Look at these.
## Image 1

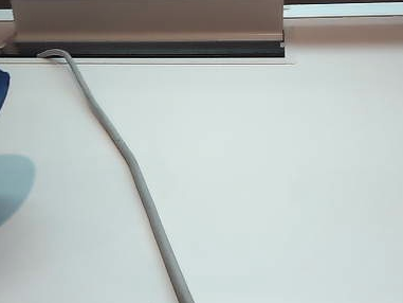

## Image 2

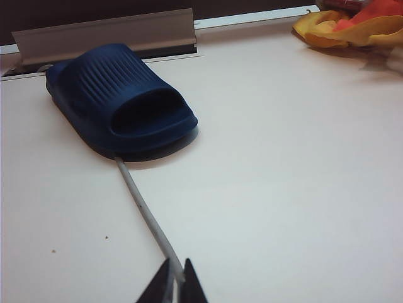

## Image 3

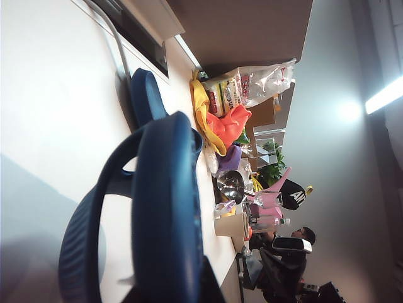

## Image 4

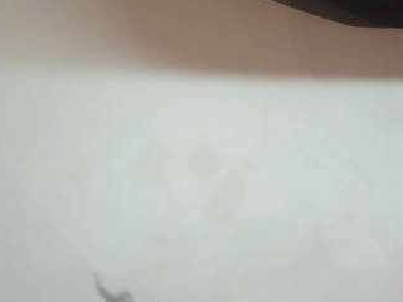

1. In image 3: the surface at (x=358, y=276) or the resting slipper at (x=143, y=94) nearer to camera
The resting slipper at (x=143, y=94) is in front.
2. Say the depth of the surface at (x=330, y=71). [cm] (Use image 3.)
It's roughly 409.6cm from the lens.
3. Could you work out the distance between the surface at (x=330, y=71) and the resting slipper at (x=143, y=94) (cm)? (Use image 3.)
Roughly 424.9cm.
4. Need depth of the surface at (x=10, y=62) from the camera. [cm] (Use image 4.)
Depth: 20.4cm.
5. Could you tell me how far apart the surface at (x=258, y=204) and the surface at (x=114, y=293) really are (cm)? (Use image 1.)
About 11.7cm apart.
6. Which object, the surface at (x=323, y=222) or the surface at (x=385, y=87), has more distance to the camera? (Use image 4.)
It's the surface at (x=385, y=87).
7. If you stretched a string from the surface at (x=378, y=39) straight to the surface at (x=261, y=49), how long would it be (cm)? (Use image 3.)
roughly 383.0cm
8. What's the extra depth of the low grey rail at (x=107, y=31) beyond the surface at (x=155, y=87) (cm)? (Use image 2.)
26.0cm more distance.
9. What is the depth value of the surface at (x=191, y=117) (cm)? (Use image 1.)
The depth is 44.9cm.
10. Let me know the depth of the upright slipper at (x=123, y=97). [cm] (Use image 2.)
I'd say 30.8cm.
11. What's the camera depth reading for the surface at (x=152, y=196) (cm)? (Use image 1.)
Estimated at 35.6cm.
